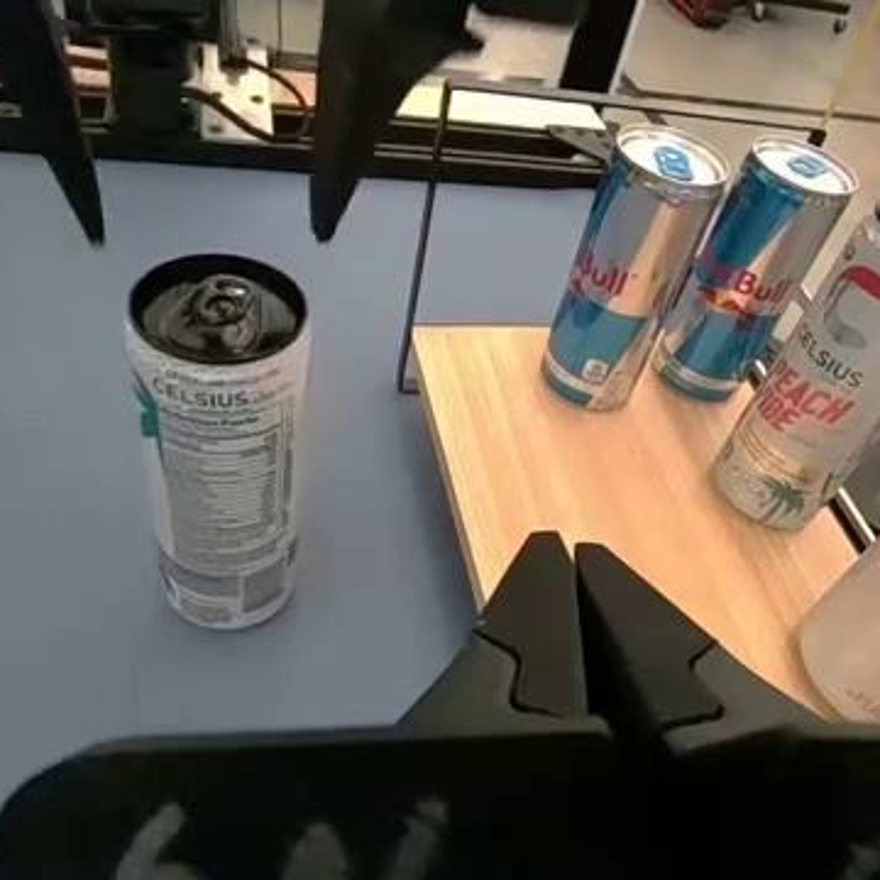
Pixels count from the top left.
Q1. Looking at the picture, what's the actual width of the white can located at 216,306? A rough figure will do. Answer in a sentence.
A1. It's about 2 inches across.

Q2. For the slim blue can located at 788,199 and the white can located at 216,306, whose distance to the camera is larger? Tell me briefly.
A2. The slim blue can.

